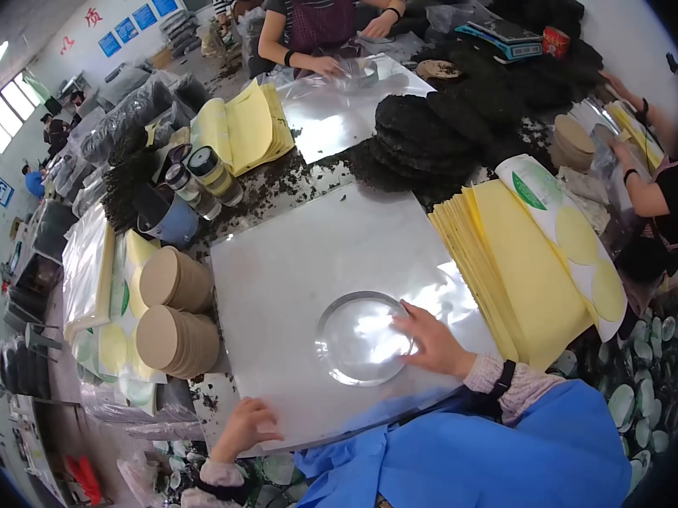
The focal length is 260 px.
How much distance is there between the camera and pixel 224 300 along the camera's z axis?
0.558 m

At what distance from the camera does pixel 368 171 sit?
0.588m

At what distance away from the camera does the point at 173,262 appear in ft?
1.637

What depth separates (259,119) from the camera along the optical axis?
74.8cm

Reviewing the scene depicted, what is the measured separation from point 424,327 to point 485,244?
0.207m

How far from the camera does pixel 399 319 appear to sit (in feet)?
1.376

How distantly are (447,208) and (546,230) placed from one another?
25.0cm

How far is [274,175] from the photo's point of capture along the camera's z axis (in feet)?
2.277

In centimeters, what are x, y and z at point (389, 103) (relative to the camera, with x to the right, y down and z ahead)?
(13.5, -38.4, 58.0)

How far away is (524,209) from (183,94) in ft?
6.533

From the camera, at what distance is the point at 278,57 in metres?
0.784

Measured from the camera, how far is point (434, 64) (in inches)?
29.74

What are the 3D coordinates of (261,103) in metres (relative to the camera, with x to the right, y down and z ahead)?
(-0.283, -0.555, 0.812)

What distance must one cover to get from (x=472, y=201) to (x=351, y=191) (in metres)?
0.281

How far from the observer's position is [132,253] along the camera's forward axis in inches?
23.96

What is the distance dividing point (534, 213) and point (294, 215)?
573 millimetres

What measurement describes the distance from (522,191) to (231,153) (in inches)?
32.67

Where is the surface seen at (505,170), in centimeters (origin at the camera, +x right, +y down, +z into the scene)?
(40.7, -19.7, 51.3)
